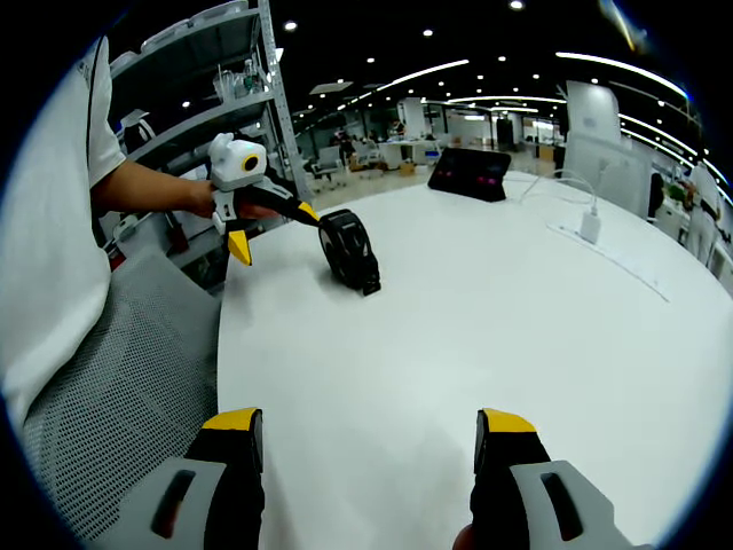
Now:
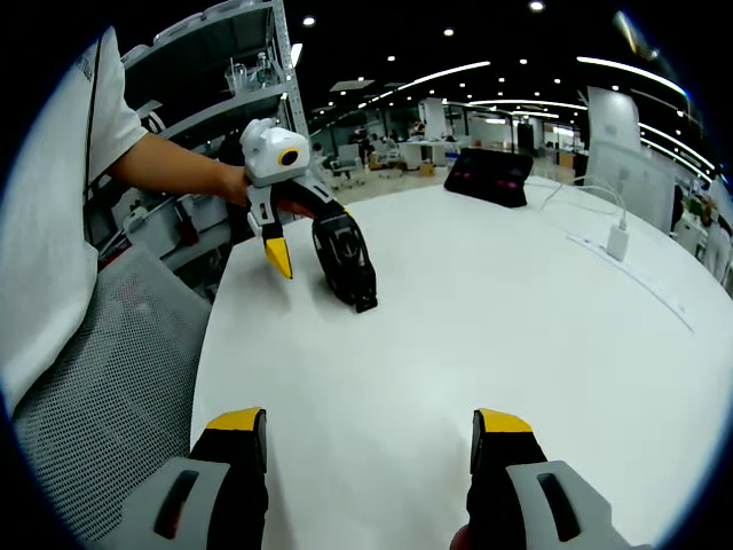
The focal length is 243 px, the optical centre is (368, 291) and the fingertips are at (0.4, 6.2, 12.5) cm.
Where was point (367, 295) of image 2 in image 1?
[372, 280]
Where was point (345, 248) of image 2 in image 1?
[352, 240]
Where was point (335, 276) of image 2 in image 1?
[342, 265]
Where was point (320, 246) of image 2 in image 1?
[328, 241]
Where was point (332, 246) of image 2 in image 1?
[341, 239]
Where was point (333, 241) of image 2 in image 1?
[342, 235]
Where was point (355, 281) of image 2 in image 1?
[360, 269]
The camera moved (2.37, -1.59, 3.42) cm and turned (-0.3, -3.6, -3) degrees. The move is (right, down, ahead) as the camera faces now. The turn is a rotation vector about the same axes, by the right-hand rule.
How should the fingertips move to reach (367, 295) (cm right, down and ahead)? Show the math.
In image 1: (372, 280)
Lens distortion: small
Corrected for the turn = (372, 280) rotated by (0.3, 3.6, 3) degrees = (388, 279)
Shift in x = 388 - 367 = 21 px
Pixels from centre = 388 - 368 = 20 px
Depth = (focal length * move right - pixels from centre * move ahead) / shift = (243 * 2.37 - 20 * 3.42) / 21 = (575.91 - 68.4) / 21 = 507.51 / 21 = 24.2 cm
Right of the camera = (x - centre x) * depth / focal length = (367 - 368) * 24.2 / 243 = -0.1 cm
Down from the camera = (y - centre y) * depth / focal length = (295 - 291) * 24.2 / 243 = 0.4 cm
Offset = (right, down, depth) - fingertips = (-0.1, 0.4, 24.2) - (0.4, 6.2, 12.5) = (-0.5, -5.8, 11.7) cm
Is that point where the fingertips would close? no
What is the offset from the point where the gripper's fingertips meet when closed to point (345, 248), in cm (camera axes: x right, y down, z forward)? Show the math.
In image 1: (352, 240)
Lens distortion: small
Corrected for the turn = (352, 240) rotated by (0.3, 3.6, 3) degrees = (370, 238)
Shift in x = 370 - 345 = 25 px
Pixels from centre = 370 - 368 = 2 px
Depth = (focal length * move right - pixels from centre * move ahead) / shift = (243 * 2.37 - 2 * 3.42) / 25 = (575.91 - 6.84) / 25 = 569.07 / 25 = 22.8 cm
Right of the camera ~ -2.2 cm
Down from the camera ~ -4.2 cm
Offset = (right, down, depth) - fingertips = (-2.2, -4.2, 22.8) - (0.4, 6.2, 12.5) = (-2.6, -10.4, 10.3) cm
Is that point where the fingertips would close? no
